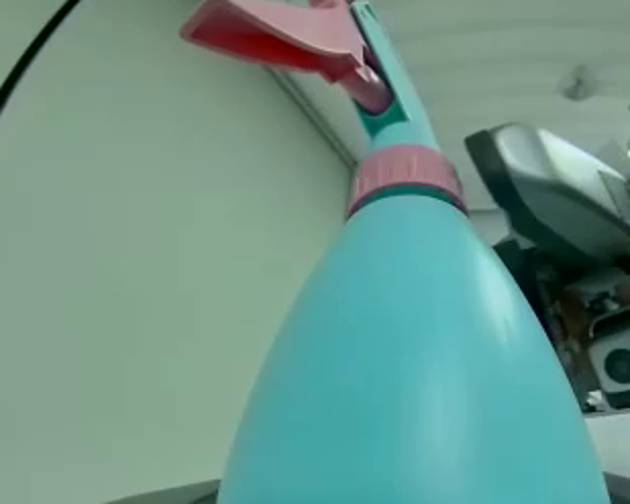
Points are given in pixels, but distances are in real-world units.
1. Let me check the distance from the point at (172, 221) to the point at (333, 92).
1169 millimeters
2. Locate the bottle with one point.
(410, 498)
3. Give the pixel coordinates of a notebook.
I can't see the notebook here.
